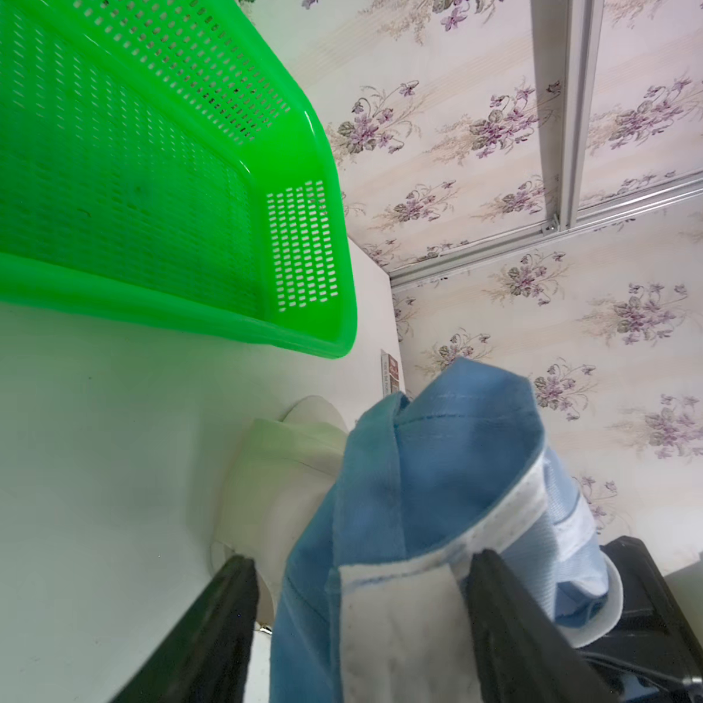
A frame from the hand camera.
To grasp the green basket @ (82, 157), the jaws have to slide left.
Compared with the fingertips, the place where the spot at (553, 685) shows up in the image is lower.
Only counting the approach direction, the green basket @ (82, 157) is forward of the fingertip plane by 238 mm.
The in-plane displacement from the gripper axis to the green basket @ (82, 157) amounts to 197 mm left and 74 mm up.
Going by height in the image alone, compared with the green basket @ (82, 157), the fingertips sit lower.
